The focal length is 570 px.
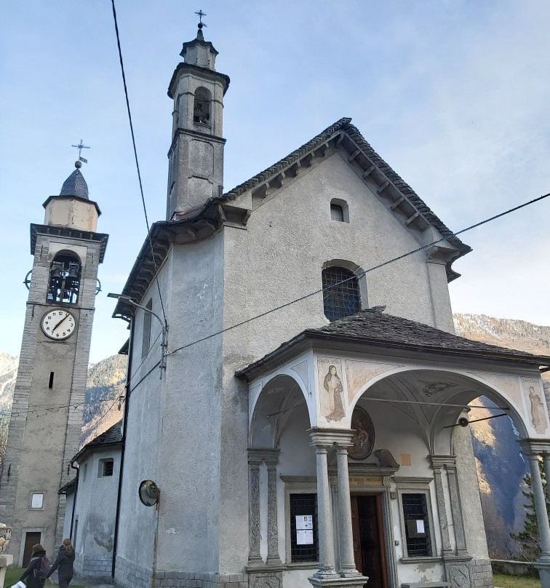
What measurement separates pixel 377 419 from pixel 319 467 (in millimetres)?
4107

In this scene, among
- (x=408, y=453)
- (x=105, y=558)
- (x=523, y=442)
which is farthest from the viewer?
(x=105, y=558)

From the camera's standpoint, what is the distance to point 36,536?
26141 mm

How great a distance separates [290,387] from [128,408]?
759 cm

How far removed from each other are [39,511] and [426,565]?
67.1 ft

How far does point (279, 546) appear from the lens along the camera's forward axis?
10961mm

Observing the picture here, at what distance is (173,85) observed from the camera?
695 inches

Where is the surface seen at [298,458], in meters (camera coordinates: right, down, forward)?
(0.49, 3.42, 11.80)

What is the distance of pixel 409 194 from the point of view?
1527cm

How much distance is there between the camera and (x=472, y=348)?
34.1 feet

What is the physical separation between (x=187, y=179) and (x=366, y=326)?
745cm

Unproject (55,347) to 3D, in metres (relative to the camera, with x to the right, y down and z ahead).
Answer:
(-11.27, 2.75, 29.23)

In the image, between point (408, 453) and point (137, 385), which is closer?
point (408, 453)

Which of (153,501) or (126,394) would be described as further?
(126,394)

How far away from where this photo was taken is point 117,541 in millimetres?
15117

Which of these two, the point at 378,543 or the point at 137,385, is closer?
the point at 378,543

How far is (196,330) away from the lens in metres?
12.8

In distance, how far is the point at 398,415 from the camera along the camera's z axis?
42.8 feet

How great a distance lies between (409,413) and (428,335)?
9.05 feet

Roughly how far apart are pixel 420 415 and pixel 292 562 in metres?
4.31

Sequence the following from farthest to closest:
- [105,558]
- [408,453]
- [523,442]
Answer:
[105,558] → [408,453] → [523,442]

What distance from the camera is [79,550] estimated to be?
1758 cm

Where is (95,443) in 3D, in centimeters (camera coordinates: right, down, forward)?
(-544, 454, 1727)
